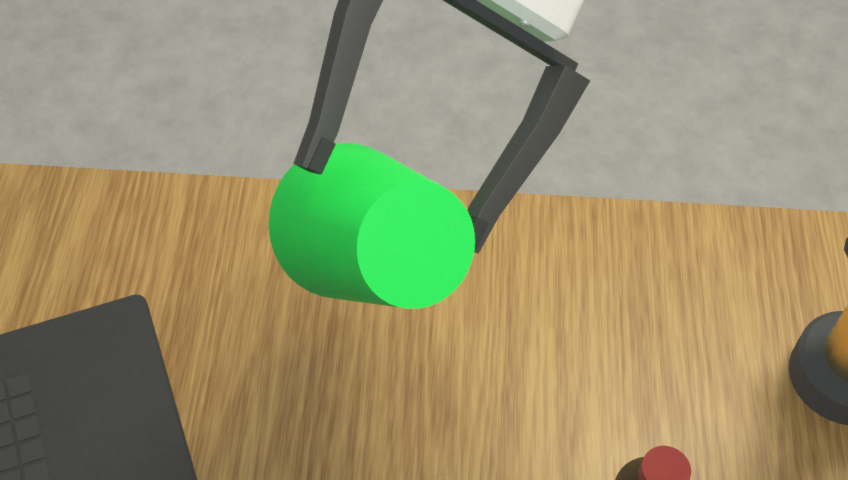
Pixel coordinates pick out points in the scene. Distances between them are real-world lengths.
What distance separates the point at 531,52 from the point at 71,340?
0.470 metres

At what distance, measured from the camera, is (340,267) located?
0.531 m

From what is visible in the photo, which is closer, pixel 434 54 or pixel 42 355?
pixel 42 355

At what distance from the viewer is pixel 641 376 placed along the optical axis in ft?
2.884

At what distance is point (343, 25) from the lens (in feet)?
1.763

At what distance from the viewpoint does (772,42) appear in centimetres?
241.0

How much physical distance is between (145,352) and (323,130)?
1.298ft

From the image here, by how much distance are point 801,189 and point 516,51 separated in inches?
25.37

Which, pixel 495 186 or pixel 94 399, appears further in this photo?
pixel 94 399

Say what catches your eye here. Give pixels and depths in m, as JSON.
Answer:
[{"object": "cup", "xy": [370, 231], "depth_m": 0.513}]

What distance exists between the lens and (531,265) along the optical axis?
0.937 meters

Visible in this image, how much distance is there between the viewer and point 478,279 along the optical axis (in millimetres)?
929

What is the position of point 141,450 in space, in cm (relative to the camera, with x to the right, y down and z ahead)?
(-20.6, 15.4, 82.6)

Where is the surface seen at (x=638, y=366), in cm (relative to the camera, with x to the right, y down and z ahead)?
(16.8, 9.9, 88.4)

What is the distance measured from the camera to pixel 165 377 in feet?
2.822

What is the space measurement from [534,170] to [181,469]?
1471mm

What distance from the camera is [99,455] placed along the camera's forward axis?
823mm
